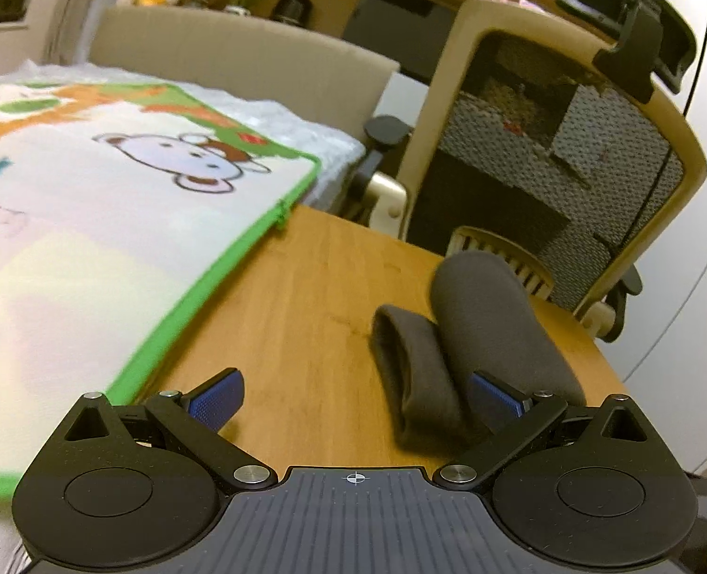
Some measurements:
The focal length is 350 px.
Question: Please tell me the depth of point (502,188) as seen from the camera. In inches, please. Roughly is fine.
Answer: 19 inches

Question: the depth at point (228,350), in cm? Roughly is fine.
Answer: 19 centimeters

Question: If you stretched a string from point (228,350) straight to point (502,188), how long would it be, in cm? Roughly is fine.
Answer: 46 centimeters

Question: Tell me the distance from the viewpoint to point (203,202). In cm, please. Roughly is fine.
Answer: 28 centimeters

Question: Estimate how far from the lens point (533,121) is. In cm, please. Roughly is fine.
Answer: 41 centimeters

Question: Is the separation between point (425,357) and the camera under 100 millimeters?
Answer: no

